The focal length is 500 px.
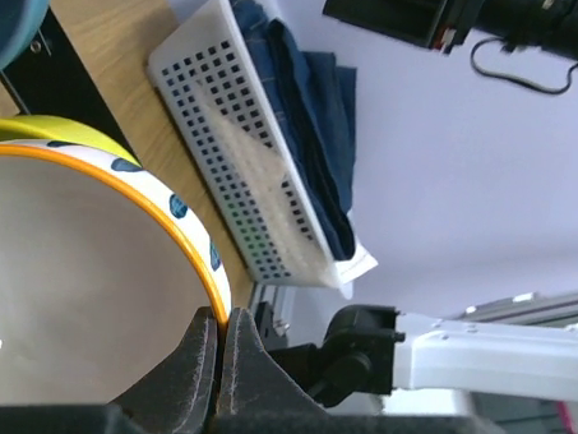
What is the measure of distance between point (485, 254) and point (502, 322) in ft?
0.365

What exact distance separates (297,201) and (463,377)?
0.219 m

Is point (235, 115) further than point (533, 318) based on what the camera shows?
No

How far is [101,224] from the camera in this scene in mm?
144

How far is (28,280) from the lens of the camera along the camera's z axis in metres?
0.154

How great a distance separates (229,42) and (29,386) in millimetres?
344

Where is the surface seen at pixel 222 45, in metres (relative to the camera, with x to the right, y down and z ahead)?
(-0.058, -0.146, 0.435)

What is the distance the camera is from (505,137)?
0.681 meters

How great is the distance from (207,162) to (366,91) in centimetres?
27.5

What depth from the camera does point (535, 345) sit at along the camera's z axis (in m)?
0.433

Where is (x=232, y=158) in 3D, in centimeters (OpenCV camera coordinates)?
(-5.6, -5.6, 49.0)

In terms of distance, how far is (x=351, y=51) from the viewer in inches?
25.99

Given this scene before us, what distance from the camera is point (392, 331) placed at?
45.8cm

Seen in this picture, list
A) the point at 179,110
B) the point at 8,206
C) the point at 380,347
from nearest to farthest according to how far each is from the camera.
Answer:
the point at 8,206
the point at 380,347
the point at 179,110

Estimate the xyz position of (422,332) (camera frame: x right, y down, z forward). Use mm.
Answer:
(121, 105, 456)

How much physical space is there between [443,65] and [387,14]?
317 mm

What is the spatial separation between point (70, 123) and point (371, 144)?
563mm

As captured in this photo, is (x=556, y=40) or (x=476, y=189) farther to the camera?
(x=476, y=189)

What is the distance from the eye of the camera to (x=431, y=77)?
25.99 inches

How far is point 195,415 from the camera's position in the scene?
71mm

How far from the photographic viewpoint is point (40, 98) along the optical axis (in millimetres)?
269

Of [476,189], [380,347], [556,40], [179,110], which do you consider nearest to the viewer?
[556,40]

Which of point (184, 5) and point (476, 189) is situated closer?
point (184, 5)
